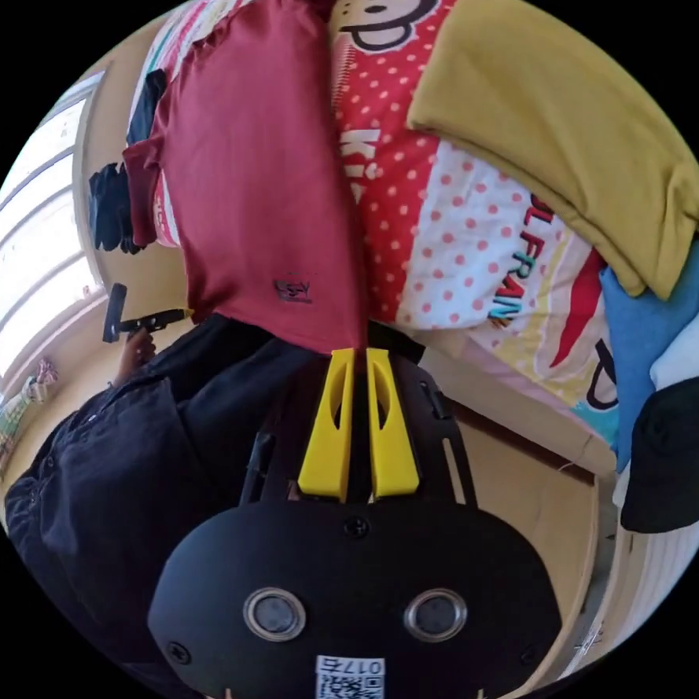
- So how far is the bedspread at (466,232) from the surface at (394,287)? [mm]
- Roughly 74 millimetres.
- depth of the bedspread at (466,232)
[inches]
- The depth is 5.1 inches.
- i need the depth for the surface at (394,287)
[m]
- Roughly 0.182 metres from the viewpoint.
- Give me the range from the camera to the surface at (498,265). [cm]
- Roughly 12.6 centimetres from the viewpoint.
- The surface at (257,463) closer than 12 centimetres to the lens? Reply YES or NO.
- YES.
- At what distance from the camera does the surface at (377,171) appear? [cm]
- The camera is 14.0 centimetres from the surface at (377,171).
